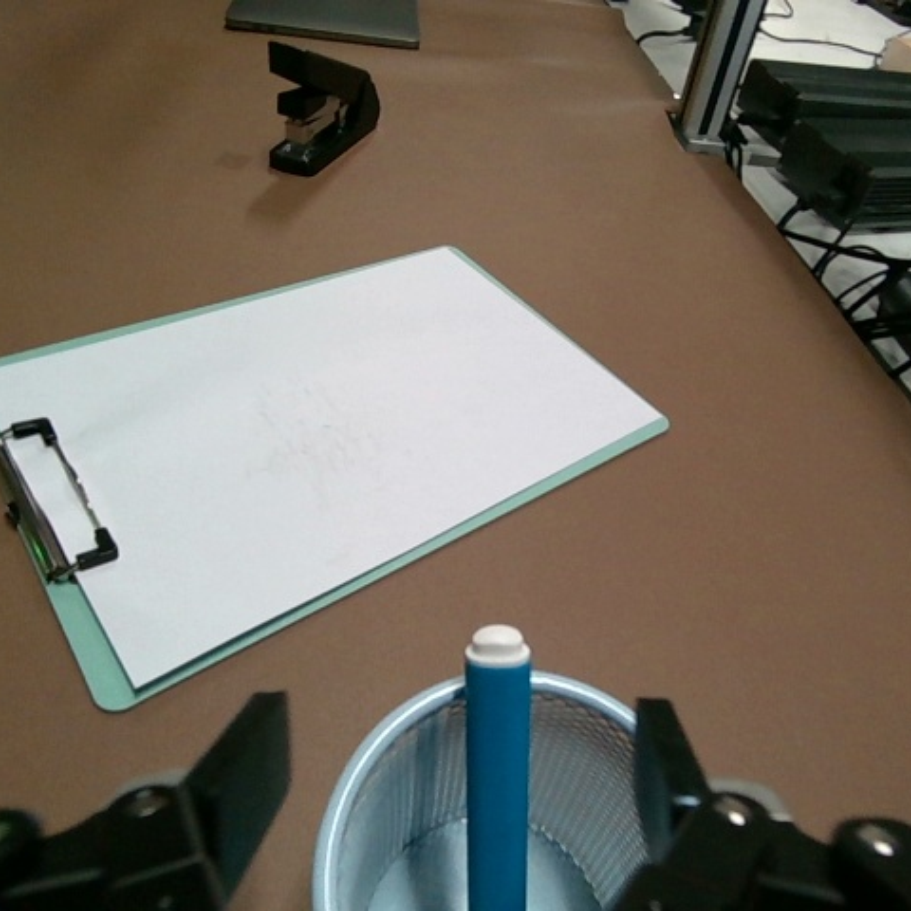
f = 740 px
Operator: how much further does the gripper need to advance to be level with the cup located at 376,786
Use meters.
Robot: 0.014 meters
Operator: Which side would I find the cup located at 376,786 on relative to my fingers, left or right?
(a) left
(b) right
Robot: (a) left
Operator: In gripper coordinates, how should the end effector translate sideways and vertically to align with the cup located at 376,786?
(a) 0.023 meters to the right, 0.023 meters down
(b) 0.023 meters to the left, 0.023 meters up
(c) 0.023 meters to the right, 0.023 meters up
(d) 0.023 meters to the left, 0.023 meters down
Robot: (d) 0.023 meters to the left, 0.023 meters down
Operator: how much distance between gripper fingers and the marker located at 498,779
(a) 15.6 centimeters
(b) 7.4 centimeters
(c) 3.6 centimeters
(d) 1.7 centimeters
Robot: (d) 1.7 centimeters
